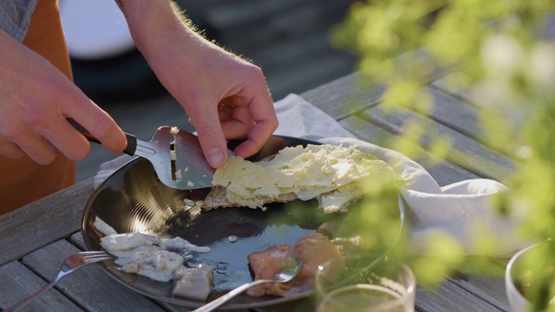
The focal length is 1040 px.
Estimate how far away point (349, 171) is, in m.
1.063
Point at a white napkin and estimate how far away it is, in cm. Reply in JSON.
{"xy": [417, 191], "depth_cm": 103.5}
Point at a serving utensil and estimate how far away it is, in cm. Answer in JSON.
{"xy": [170, 156], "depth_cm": 109.2}
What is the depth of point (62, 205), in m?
1.089
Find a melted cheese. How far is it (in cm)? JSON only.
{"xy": [299, 174], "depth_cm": 107.3}
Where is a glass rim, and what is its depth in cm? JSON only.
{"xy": [372, 256], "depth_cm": 78.3}
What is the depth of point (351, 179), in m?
1.053
